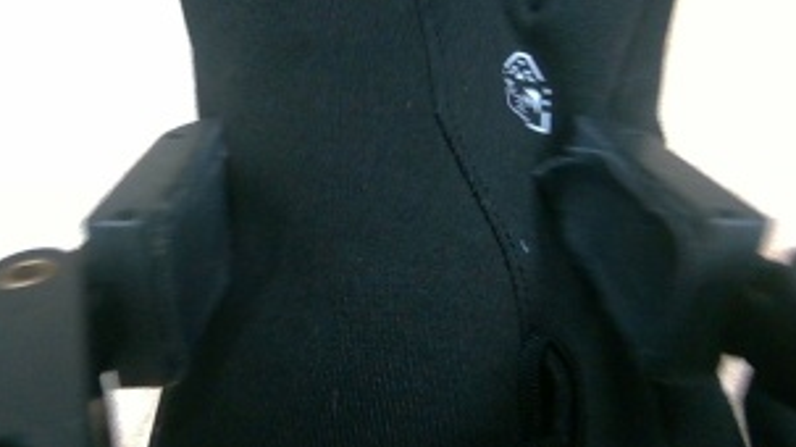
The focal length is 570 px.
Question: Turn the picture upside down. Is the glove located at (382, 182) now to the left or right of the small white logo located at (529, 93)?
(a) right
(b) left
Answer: (a)

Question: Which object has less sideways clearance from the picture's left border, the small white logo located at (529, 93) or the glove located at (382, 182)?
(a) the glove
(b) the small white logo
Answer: (a)

